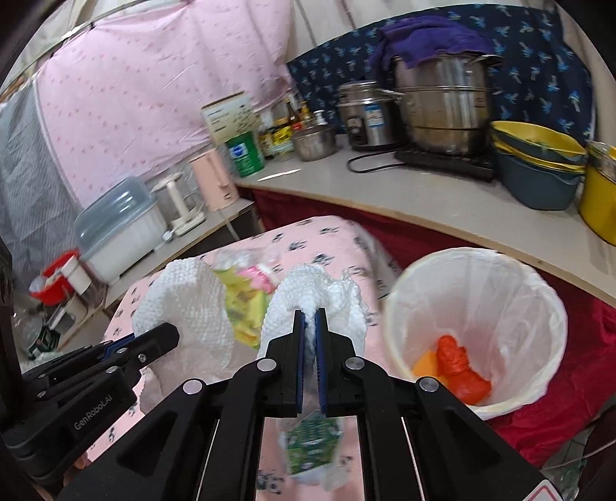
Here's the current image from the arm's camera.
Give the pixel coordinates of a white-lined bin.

(474, 327)

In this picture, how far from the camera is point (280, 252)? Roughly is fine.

19 inches

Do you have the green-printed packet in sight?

yes

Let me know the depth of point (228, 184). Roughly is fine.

35 inches

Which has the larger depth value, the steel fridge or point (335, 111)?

no steel fridge in this image

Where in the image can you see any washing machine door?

no washing machine door in this image

